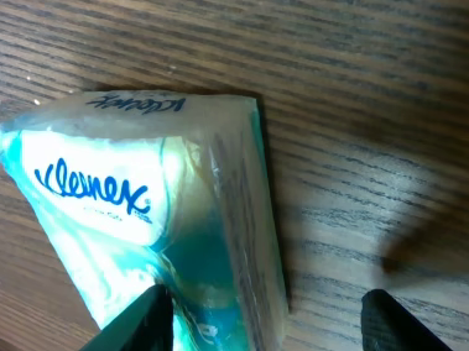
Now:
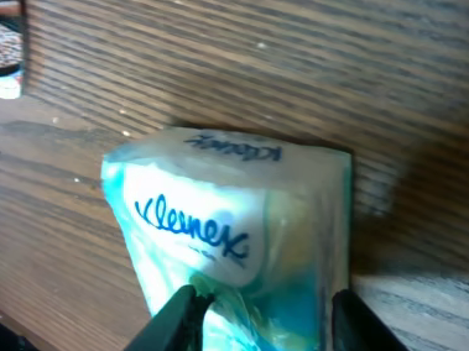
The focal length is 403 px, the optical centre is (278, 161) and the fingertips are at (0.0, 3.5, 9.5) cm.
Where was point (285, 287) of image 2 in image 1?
[193, 236]
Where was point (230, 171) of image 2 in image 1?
[128, 125]
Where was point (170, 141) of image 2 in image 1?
[72, 104]
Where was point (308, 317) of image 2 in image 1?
[222, 266]
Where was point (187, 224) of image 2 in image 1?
[88, 185]
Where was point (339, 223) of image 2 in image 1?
[253, 171]
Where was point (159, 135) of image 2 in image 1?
[65, 100]
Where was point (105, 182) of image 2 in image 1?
[3, 153]
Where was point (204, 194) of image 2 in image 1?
[102, 152]
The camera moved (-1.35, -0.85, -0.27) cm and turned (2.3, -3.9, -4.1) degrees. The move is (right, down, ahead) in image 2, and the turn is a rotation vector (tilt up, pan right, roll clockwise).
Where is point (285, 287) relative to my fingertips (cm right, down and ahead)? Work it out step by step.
Match in image 1: (193, 236)
Lens distortion: small
Corrected for the turn = (193, 236) rotated by (-2.3, 3.9, 4.1) degrees = (215, 247)
Disparity in x = 215 - 285 = -70 px
Pixels from centre = 215 - 278 = -63 px
Depth = (focal length * move right - pixels from centre * move ahead) / disparity = (403 * (-1.35) - (-63) * (-0.27)) / (-70) = (-544.05 - 17.01) / (-70) = -561.06 / (-70) = 8.0 cm
Right of the camera = (x - centre x) * depth / focal length = (285 - 278) * 8.0 / 403 = 0.1 cm
Down from the camera = (y - centre y) * depth / focal length = (287 - 161) * 8.0 / 403 = 2.5 cm
Offset = (right, down, depth) - fingertips = (0.1, 2.5, 8.0) - (0.0, 3.5, 9.5) = (0.1, -1.0, -1.5) cm
Would closing now pinch that exact spot? maybe
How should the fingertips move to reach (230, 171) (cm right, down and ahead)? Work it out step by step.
Match in image 1: (128, 125)
Lens distortion: small
Corrected for the turn = (128, 125) rotated by (-2.3, 3.9, 4.1) degrees = (161, 132)
Disparity in x = 161 - 230 = -69 px
Pixels from centre = 161 - 278 = -117 px
Depth = (focal length * move right - pixels from centre * move ahead) / disparity = (403 * (-1.35) - (-117) * (-0.27)) / (-69) = (-544.05 - 31.59) / (-69) = -575.64 / (-69) = 8.3 cm
Right of the camera = (x - centre x) * depth / focal length = (230 - 278) * 8.3 / 403 = -1.0 cm
Down from the camera = (y - centre y) * depth / focal length = (171 - 161) * 8.3 / 403 = 0.2 cm
Offset = (right, down, depth) - fingertips = (-1.0, 0.2, 8.3) - (0.0, 3.5, 9.5) = (-1.0, -3.3, -1.2) cm
Would closing now pinch that exact spot? no
